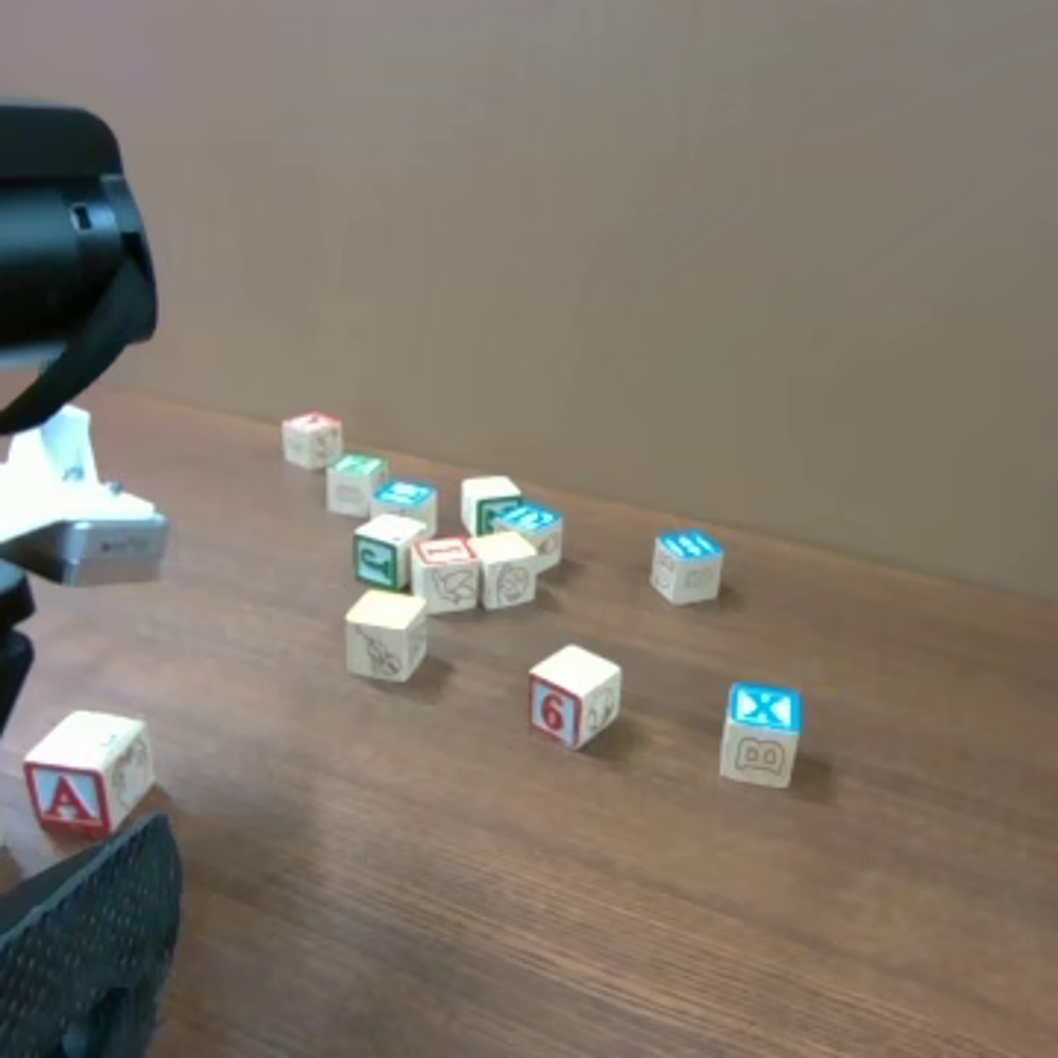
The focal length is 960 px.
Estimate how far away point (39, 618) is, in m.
0.466
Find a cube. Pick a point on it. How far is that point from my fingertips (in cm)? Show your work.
Where the fingertips would meet: at (638, 876), depth ≈ 9.5 cm
Cube: at (574, 677), depth ≈ 41.3 cm
Forward = object depth − fingertip depth = 41.3 − 9.5 = 31.8 cm
Right of the fingertips ≈ -2.8 cm
Down from the fingertips ≈ 3.0 cm
Straight-line distance = √(forward² + right² + down²) = √(31.8² + (-2.8)² + 3.0²) = 32.1 cm
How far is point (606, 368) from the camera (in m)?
0.643
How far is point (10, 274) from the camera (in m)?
0.243
